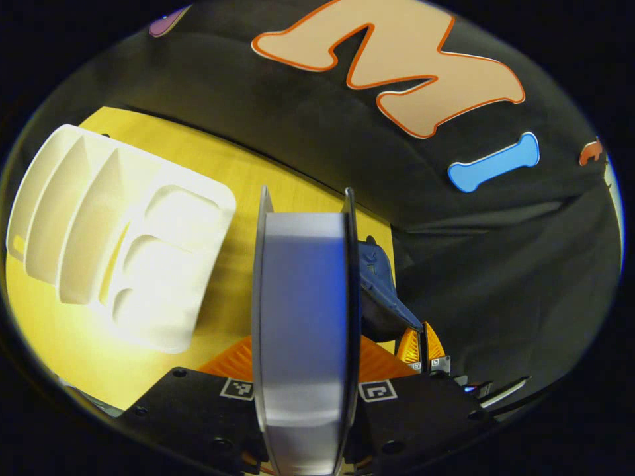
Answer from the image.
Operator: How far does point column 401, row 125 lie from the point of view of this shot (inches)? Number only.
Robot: 11.9
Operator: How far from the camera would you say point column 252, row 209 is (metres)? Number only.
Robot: 0.498
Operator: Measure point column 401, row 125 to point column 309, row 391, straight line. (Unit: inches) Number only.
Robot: 16.2
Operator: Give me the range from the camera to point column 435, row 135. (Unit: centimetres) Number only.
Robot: 30.4
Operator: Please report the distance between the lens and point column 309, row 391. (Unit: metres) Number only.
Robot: 0.068
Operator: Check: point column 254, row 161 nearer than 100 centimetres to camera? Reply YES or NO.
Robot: YES.
